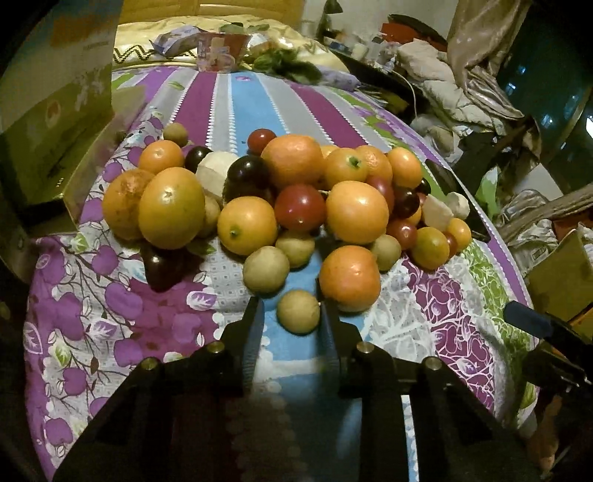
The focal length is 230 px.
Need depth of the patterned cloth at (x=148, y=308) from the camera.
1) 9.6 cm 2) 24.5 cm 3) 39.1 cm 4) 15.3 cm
1)
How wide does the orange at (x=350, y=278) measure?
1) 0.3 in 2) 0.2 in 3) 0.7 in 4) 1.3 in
4)
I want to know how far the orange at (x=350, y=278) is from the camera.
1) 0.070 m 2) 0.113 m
2)
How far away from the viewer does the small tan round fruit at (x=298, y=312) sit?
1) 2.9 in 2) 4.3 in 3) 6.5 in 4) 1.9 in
2)
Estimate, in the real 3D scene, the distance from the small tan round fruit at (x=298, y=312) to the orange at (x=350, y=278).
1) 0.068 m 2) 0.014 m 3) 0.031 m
3)
